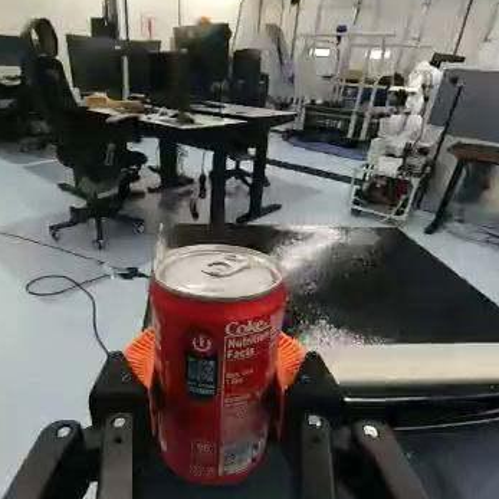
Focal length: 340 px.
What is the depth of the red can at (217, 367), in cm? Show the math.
Real size ≈ 11.7 cm
Endpoints: (217, 246), (217, 482)
Size in the image = 482 - 246 = 236 px
Distance from the camera = focal length × real size / size in the image = 340 × 11.7 / 236 = 16.9 cm
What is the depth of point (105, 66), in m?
2.501
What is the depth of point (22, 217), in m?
2.574
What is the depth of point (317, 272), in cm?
53.4
